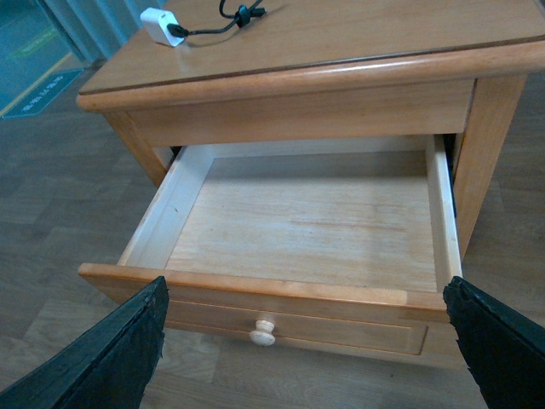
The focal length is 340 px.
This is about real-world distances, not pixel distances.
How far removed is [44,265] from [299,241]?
870 millimetres

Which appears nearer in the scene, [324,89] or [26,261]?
[324,89]

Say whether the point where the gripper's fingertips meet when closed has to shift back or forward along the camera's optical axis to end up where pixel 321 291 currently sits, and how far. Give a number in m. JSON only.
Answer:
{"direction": "forward", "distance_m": 0.168}

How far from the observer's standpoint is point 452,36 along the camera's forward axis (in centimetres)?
28.2

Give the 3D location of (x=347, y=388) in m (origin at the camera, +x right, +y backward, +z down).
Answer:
(0.126, -0.576, 0.307)

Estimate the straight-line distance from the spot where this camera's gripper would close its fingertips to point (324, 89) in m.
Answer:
0.26

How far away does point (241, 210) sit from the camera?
491 mm

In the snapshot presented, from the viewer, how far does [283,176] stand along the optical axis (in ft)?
1.68

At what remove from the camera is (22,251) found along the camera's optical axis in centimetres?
101.8

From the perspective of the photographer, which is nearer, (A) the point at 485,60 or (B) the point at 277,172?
(A) the point at 485,60

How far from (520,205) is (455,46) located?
0.58m

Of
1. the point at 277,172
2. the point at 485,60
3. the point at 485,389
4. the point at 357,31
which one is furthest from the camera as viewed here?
the point at 277,172

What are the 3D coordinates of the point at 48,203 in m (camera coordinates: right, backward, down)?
(-0.766, -1.141, -0.019)

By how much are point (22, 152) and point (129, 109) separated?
1.38 m

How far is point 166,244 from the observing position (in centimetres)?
45.4

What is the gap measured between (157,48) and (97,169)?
899 millimetres

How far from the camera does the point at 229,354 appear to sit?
2.182 ft

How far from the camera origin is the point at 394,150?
48.2 centimetres

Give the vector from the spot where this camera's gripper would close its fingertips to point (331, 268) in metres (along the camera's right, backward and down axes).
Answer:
(0.060, -0.296, 0.048)

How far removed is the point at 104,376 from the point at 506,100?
354 mm

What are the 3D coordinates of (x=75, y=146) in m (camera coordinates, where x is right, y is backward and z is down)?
(-0.789, -1.339, -0.250)

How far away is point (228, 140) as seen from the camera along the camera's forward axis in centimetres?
40.9

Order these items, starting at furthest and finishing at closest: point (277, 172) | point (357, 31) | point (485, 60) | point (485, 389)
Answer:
point (277, 172) > point (357, 31) > point (485, 60) > point (485, 389)

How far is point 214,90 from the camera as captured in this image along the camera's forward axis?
343mm

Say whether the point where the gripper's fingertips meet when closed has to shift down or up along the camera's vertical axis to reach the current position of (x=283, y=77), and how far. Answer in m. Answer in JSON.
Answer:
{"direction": "up", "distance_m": 0.146}

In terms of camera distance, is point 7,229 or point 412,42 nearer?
point 412,42

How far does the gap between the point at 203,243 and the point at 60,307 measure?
2.020 feet
